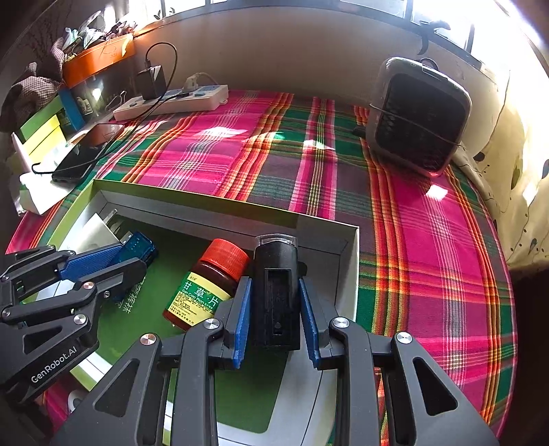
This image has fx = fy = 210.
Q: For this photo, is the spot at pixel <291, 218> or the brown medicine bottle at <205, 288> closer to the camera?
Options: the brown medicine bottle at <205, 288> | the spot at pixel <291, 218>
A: the brown medicine bottle at <205, 288>
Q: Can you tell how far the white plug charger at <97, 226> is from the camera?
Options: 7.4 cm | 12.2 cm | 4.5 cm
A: 12.2 cm
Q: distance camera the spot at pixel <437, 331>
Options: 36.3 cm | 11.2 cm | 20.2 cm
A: 11.2 cm
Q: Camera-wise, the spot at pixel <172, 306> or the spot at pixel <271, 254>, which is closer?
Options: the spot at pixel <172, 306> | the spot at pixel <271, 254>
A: the spot at pixel <172, 306>
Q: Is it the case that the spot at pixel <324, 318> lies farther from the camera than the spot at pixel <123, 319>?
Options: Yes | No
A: No
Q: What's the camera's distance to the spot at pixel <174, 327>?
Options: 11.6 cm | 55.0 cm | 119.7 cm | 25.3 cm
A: 11.6 cm
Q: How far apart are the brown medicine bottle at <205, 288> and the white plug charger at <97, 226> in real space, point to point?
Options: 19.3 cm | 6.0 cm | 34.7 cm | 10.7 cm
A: 10.7 cm
